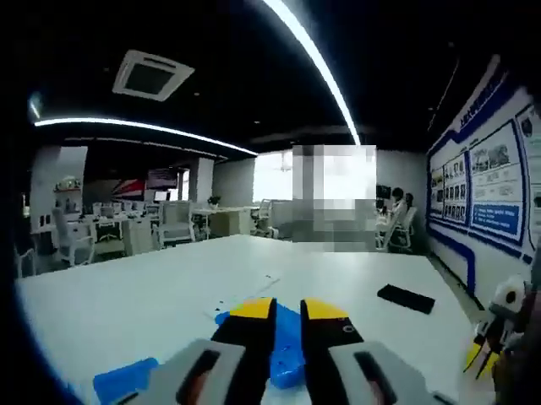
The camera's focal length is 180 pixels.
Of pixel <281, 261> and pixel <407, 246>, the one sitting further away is pixel <407, 246>.
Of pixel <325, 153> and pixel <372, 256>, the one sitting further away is pixel <325, 153>.
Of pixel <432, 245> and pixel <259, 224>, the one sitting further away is pixel <259, 224>.
